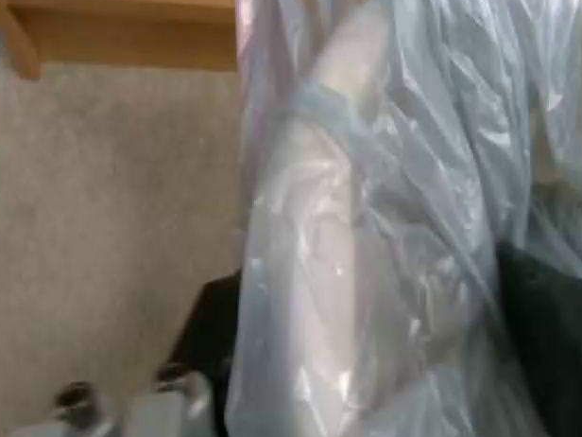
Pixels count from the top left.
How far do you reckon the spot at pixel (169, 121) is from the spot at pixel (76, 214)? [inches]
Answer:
Roughly 3.7 in in a straight line.
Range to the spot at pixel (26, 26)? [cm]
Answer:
39.7 cm.
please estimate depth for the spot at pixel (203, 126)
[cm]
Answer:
41.6 cm, roughly.
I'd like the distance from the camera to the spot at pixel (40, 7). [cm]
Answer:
About 37.3 cm.
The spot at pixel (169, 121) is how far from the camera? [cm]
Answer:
41.5 cm or so.
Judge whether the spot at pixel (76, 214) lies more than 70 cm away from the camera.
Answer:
No
